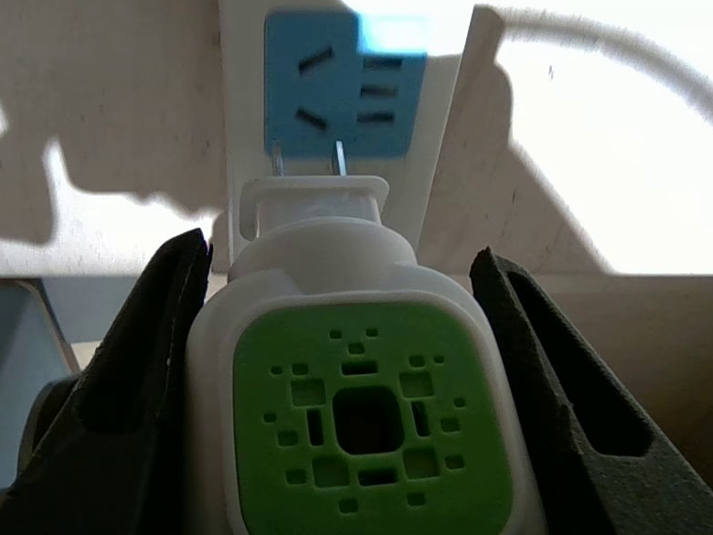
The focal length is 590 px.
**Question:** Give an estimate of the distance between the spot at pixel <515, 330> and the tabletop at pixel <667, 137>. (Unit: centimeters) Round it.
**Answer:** 12 centimeters

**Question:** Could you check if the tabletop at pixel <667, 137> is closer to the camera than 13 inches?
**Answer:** Yes

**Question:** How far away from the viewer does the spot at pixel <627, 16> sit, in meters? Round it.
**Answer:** 0.16 meters

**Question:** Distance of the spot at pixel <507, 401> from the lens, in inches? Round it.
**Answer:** 3 inches

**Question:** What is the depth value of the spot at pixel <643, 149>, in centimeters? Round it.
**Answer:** 19 centimeters

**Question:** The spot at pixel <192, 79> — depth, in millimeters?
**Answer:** 146 millimeters

